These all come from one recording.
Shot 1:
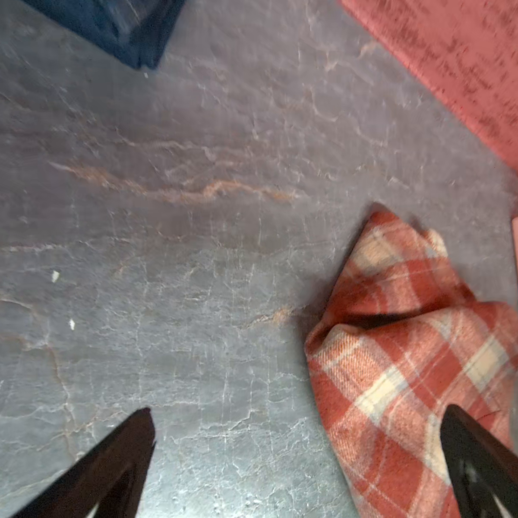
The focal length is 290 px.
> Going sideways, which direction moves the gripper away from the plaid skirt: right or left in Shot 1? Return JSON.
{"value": "left"}
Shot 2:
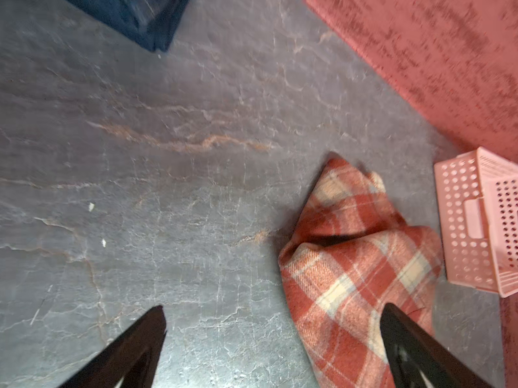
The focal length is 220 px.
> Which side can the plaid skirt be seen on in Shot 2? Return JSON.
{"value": "right"}
